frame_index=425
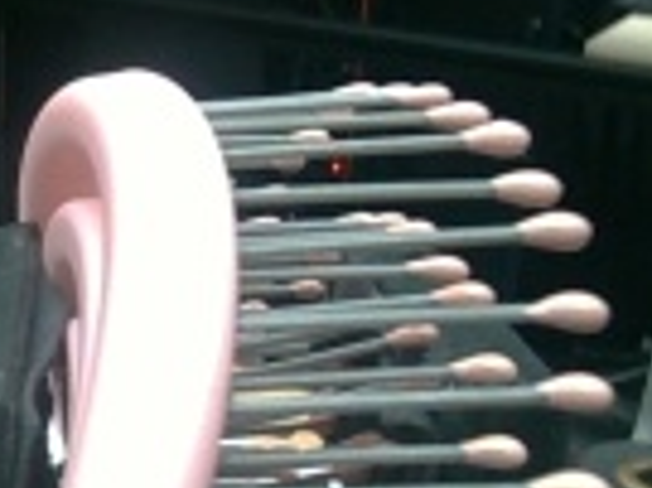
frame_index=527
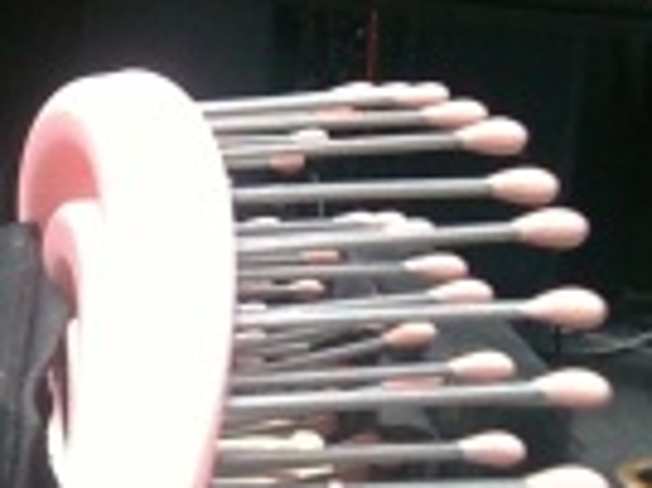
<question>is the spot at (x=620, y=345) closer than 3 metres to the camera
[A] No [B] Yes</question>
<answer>[B]</answer>
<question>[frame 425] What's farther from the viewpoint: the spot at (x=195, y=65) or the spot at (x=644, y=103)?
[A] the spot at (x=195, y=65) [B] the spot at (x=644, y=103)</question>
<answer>[A]</answer>
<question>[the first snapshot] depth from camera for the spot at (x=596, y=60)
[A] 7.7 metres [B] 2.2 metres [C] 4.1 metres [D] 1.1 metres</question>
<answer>[D]</answer>
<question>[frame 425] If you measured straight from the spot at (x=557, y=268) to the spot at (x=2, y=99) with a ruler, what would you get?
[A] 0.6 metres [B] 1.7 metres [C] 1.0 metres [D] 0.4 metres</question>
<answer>[C]</answer>
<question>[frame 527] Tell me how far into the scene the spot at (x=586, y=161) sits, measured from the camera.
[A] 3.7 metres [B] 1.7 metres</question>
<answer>[B]</answer>
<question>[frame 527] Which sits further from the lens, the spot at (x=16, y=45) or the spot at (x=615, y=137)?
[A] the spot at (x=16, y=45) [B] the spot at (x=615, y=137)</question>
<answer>[B]</answer>
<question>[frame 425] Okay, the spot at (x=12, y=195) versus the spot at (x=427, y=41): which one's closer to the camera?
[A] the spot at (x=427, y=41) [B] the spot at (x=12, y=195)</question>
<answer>[A]</answer>
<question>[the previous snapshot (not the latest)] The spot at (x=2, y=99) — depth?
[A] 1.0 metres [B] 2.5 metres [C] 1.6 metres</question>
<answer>[C]</answer>
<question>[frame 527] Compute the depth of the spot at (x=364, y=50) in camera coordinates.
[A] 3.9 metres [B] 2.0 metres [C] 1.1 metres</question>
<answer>[B]</answer>
